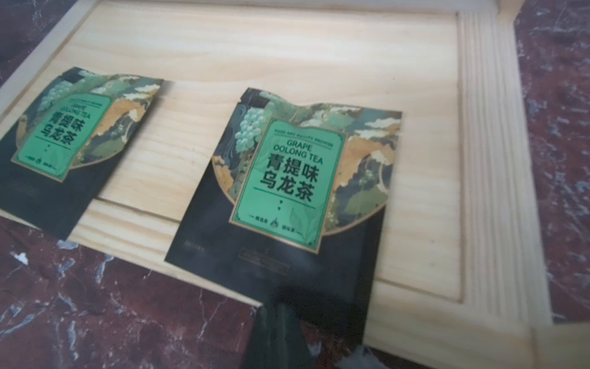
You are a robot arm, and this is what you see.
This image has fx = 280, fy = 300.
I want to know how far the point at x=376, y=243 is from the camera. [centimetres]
11.1
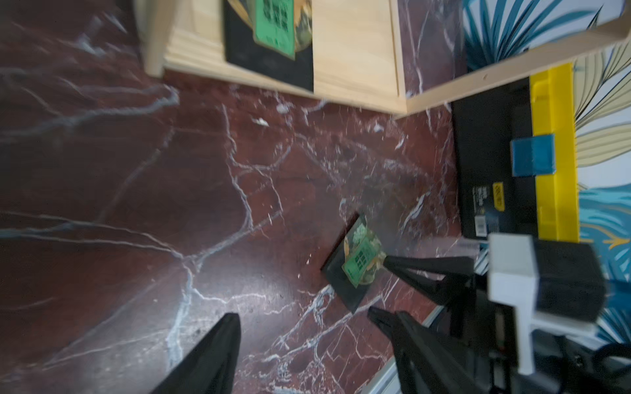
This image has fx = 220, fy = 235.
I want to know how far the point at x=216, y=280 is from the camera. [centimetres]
16.4
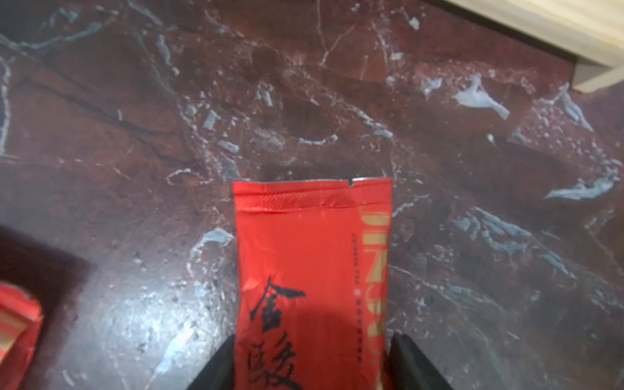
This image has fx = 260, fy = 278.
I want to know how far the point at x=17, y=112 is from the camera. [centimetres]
9.9
